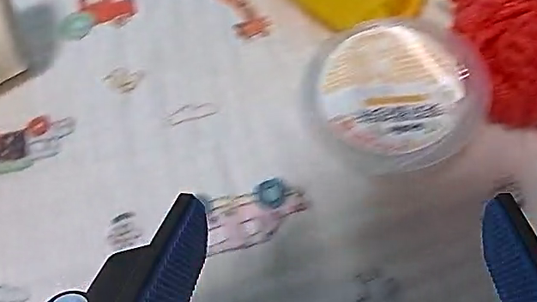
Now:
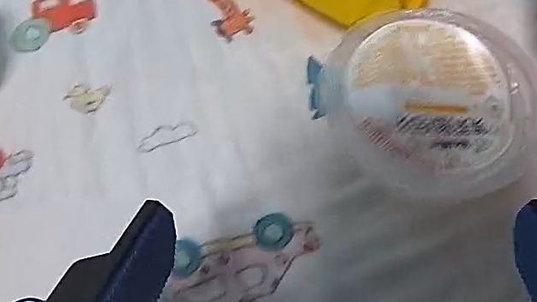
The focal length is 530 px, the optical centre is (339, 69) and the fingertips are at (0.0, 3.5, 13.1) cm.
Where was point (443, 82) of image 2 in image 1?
[400, 78]
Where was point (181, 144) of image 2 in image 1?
[202, 121]
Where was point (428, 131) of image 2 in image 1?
[387, 119]
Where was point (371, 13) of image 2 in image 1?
[357, 23]
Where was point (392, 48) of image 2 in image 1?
[356, 52]
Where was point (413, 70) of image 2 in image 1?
[374, 71]
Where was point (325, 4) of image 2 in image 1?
[329, 16]
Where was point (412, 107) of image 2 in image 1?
[373, 102]
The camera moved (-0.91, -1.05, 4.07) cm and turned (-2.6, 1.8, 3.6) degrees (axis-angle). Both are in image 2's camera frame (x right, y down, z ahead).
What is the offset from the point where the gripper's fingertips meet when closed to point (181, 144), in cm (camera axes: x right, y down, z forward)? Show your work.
Match in image 1: (202, 121)
Lens distortion: small
Without the rotation = (202, 121) rotated by (2.6, -1.8, -3.6) degrees = (187, 106)
Parallax in y = 106 − 144 = -38 px
Pixels from centre = 106 − 69 = 37 px
Depth = (focal length × move down − pixels from centre × move ahead) ÷ parallax = (530 × (-1.05) − 37 × 4.07) ÷ (-38) = (-556.5 − 150.59) ÷ (-38) = -707.09 ÷ (-38) = 18.6 cm
Right of the camera ≈ -5.8 cm
Down from the camera ≈ 2.7 cm
Offset = (right, down, depth) − fingertips = (-5.8, 2.7, 18.6) − (0.0, 3.5, 13.1) = (-5.8, -0.8, 5.5) cm
Would closing now pinch that exact spot? no
